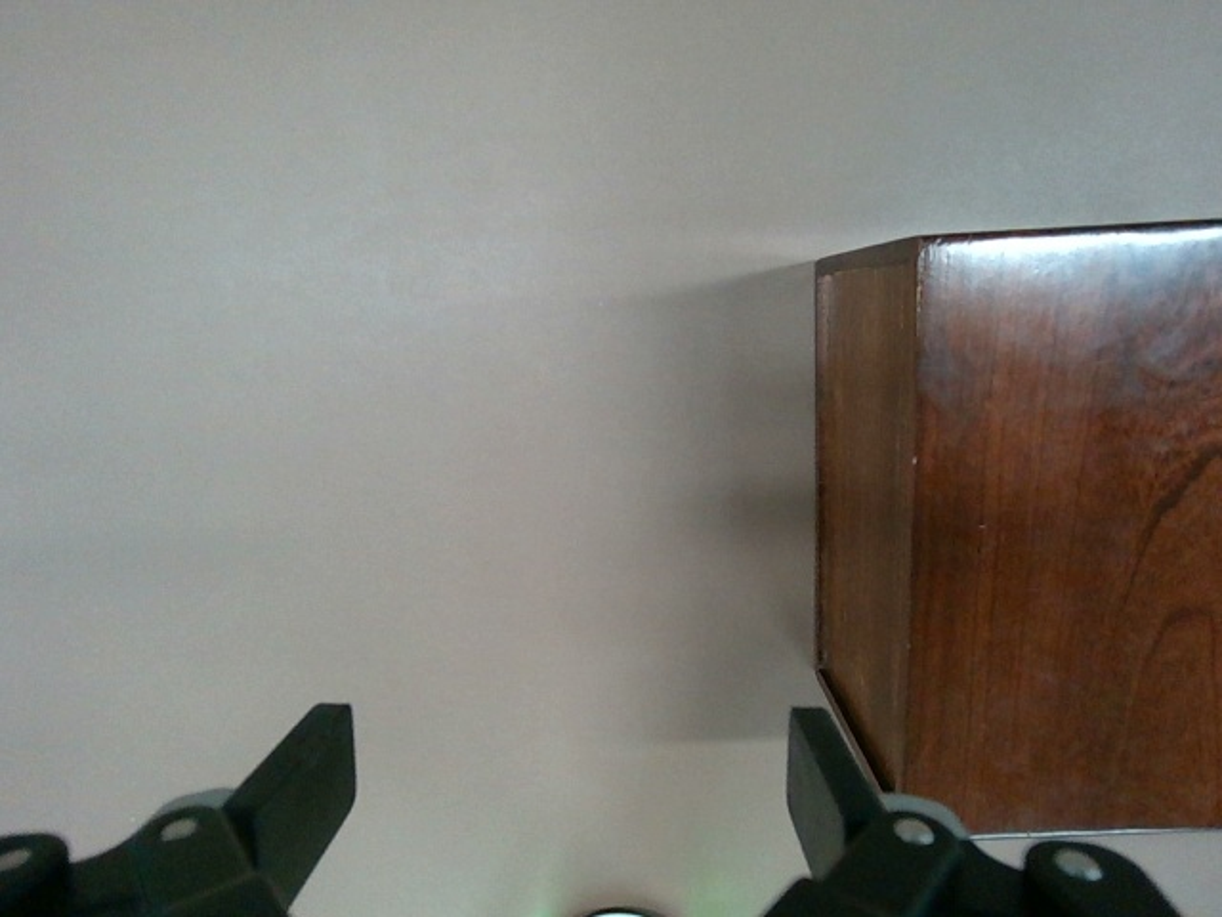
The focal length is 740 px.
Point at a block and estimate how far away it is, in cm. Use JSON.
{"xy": [1020, 383], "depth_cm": 37.6}
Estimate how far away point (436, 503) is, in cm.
61.5
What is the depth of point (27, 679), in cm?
65.4
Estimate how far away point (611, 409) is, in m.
0.60
